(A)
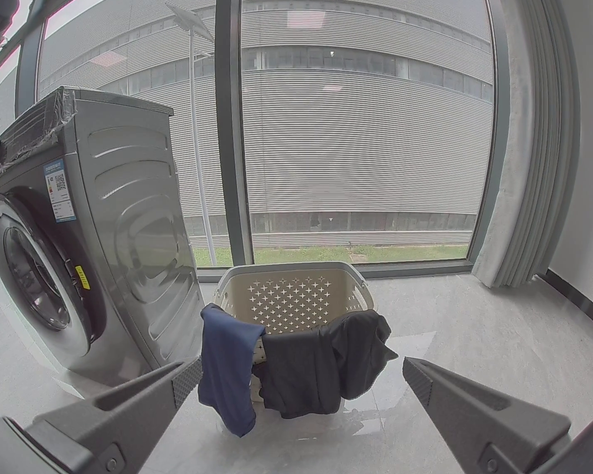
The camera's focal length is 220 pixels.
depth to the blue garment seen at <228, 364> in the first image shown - 36.9 cm
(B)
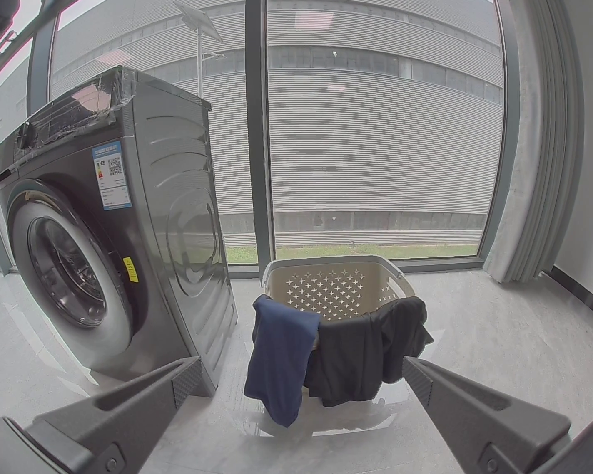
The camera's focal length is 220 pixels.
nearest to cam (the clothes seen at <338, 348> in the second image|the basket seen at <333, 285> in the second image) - The clothes
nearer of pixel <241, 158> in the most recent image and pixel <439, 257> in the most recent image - Pixel <241, 158> in the most recent image
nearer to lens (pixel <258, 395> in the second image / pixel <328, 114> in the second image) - Pixel <258, 395> in the second image
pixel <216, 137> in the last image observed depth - 95.7 cm
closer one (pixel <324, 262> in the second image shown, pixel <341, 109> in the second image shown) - Pixel <324, 262> in the second image shown
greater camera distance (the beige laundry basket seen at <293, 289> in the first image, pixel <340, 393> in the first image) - The beige laundry basket seen at <293, 289> in the first image
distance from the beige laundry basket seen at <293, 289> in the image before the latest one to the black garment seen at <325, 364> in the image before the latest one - 27.9 cm
